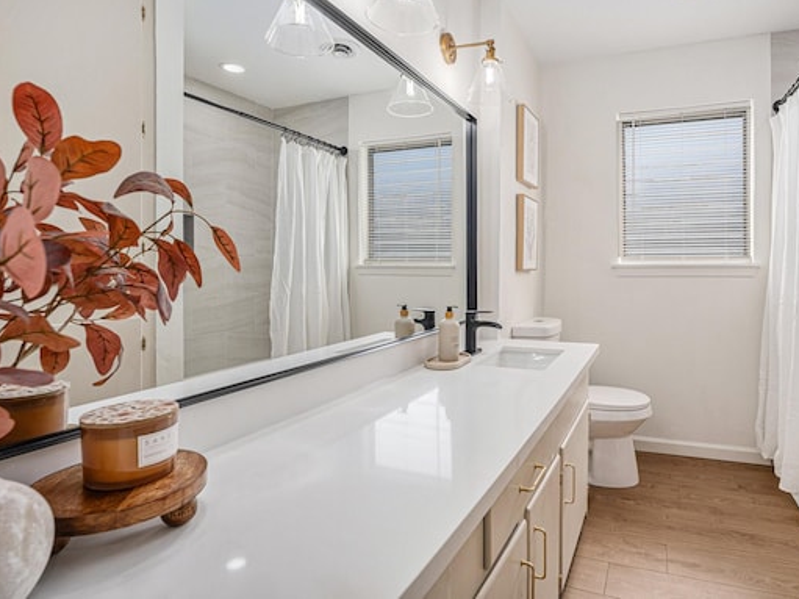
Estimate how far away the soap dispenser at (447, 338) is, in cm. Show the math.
Opposite edges: (449, 306), (448, 363)
Actual size ≈ 21.1 cm
Size in pixels = √((449 − 448)² + (363 − 306)²) = 57 px
Focal length ≈ 490 px
Distance from the camera = focal length × actual size ÷ size in pixels = 490 × 21.1 ÷ 57 = 181.4 cm
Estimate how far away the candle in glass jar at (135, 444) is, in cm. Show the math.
Opposite edges: (80, 444), (178, 444)
Actual size ≈ 13.7 cm
Size in pixels = 178 − 80 = 98 px
Distance from the camera = focal length × actual size ÷ size in pixels = 490 × 13.7 ÷ 98 = 68.5 cm
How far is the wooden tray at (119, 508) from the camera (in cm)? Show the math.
Opposite edges: (52, 512), (207, 477)
Actual size ≈ 21.8 cm
Size in pixels = √((207 − 52)² + (512 − 477)²) = 159 px
Distance from the camera = focal length × actual size ÷ size in pixels = 490 × 21.8 ÷ 159 = 67.2 cm
